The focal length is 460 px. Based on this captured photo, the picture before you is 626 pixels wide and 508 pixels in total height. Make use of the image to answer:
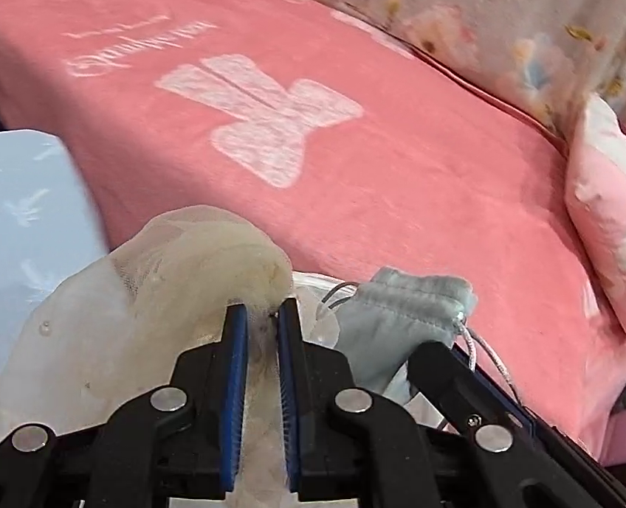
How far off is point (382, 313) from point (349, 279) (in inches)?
10.86

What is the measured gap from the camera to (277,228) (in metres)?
0.455

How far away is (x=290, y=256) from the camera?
18.00 inches

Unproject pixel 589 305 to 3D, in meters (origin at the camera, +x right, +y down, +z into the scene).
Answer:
(0.469, 0.101, 0.665)

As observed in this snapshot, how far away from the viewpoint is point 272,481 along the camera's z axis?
0.144m

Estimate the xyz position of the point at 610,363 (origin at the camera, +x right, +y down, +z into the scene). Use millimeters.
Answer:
(583, 232, 731)

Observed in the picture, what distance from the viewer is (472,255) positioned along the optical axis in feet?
1.776

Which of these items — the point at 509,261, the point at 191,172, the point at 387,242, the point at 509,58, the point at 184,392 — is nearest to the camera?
the point at 184,392

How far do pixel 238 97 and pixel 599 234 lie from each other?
584 millimetres

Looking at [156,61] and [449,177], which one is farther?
[449,177]

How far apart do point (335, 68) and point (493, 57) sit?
1.298 ft

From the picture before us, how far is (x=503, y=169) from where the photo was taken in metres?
0.721

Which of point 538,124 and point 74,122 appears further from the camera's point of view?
point 538,124

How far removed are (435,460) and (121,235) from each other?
0.548 meters

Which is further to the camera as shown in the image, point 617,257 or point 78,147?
point 617,257

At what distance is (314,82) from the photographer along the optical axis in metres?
0.656

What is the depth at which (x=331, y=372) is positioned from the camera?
9.3cm

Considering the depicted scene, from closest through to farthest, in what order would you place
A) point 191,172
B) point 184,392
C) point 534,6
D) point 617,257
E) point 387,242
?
point 184,392 → point 191,172 → point 387,242 → point 617,257 → point 534,6

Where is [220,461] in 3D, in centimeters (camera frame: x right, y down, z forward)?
(-1.4, 3.5, 6.9)

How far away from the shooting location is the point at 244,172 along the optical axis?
468mm

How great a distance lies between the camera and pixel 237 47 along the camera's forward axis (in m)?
0.641

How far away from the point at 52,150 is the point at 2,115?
27.0 centimetres

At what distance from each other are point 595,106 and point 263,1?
2.350ft
